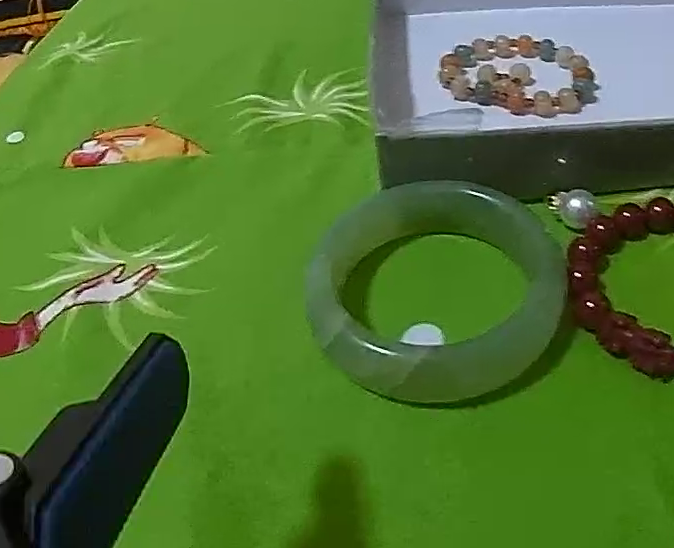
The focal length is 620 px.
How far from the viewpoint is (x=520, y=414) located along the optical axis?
0.527 ft

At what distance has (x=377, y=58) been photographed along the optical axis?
242 millimetres

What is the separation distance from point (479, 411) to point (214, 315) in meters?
0.090

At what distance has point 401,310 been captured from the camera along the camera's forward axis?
193 mm

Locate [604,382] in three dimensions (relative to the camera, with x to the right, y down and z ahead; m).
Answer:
(0.074, 0.033, 0.162)

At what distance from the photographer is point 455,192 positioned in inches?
7.83

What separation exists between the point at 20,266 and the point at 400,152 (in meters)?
0.159

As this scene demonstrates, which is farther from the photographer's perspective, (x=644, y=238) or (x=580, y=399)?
(x=644, y=238)

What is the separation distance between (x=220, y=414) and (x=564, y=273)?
0.357ft

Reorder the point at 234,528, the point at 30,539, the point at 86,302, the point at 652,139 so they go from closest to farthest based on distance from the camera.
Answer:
the point at 30,539
the point at 234,528
the point at 652,139
the point at 86,302

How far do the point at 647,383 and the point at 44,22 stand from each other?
89.7cm

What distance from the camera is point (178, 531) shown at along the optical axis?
15.2 cm

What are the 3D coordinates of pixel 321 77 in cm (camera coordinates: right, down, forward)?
(-0.9, -9.6, 29.5)

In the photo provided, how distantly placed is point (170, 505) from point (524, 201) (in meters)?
0.155

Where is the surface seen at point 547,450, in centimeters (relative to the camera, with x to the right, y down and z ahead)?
(5.3, 4.8, 15.2)

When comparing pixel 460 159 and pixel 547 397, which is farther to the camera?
pixel 460 159

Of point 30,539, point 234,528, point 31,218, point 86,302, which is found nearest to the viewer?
point 30,539

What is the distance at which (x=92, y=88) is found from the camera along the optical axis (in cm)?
32.1

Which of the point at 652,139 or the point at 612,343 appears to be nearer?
the point at 612,343

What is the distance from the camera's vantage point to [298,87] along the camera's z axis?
0.290 meters

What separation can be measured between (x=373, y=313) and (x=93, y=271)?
10.8cm

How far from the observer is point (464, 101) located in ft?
0.845

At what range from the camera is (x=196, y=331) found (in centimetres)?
19.7
